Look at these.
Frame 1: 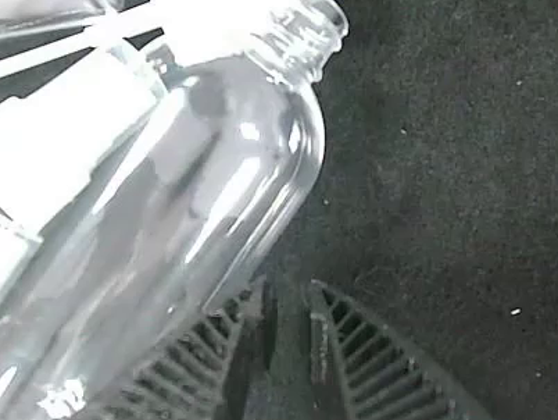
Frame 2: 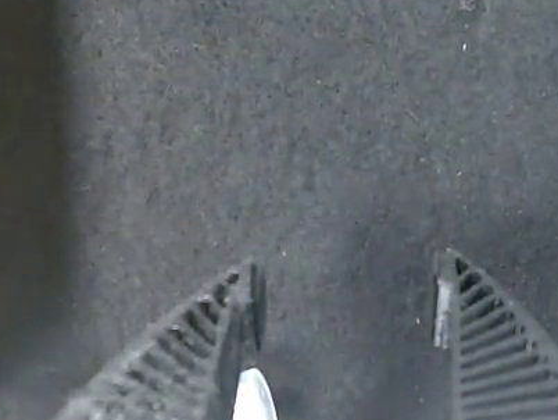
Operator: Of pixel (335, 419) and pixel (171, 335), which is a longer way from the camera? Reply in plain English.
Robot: In this photo, of pixel (335, 419) and pixel (171, 335), the more distant one is pixel (335, 419).
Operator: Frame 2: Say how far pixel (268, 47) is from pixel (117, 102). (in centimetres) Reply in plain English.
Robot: From pixel (268, 47) to pixel (117, 102) it is 5 cm.
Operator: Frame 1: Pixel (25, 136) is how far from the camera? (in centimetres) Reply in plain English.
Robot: The distance between the camera and pixel (25, 136) comes out to 14 cm.
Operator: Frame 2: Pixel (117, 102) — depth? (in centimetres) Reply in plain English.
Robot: Pixel (117, 102) is at a depth of 19 cm.
